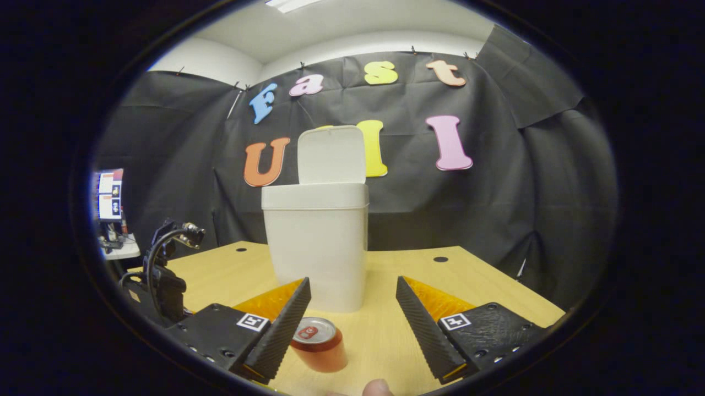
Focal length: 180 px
camera to the surface at <406, 82> distance pls
(in millimetres) A rough figure will do.
=> The z-distance from the camera to the surface at <406, 82> is 683 mm.
Tell me if the surface at <440, 288> is farther away than the surface at <358, 324>. (yes/no)
=> yes
Camera distance of the surface at <303, 199>? (in millimetres) A rough figure will do.
=> Looking through the camera, the surface at <303, 199> is about 278 mm away.
Is it more than 2000 mm from the camera to the surface at <230, 123>? (yes/no)
=> no
So how far away from us is the surface at <331, 240> in this picture? (in millimetres) A rough figure will do.
=> The surface at <331, 240> has a depth from the camera of 282 mm.
depth of the surface at <456, 166>
(in millimetres) A rough figure will do.
=> The surface at <456, 166> lies at roughly 617 mm from the camera.
